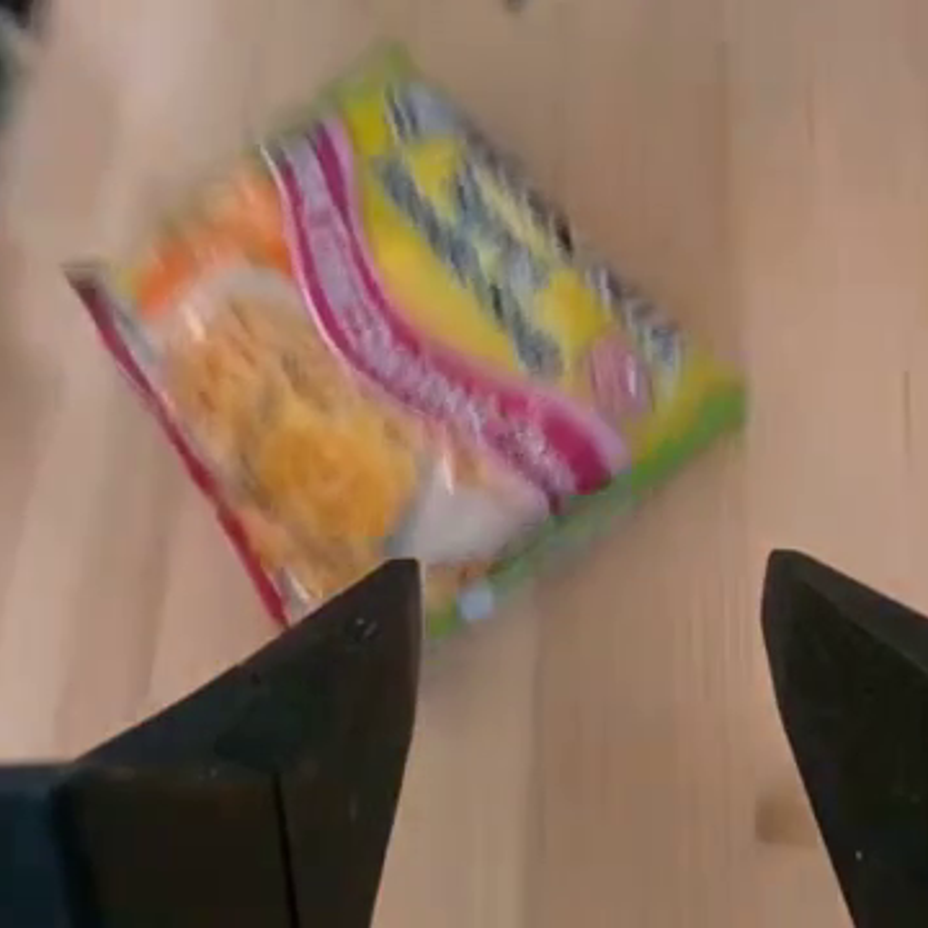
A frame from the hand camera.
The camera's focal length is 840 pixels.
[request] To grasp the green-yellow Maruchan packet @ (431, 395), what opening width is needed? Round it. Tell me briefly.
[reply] The span of the green-yellow Maruchan packet @ (431, 395) from edge to edge is 10 centimetres.
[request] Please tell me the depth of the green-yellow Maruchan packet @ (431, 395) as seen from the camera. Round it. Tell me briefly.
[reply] Measured from the camera, the green-yellow Maruchan packet @ (431, 395) is 18 centimetres away.
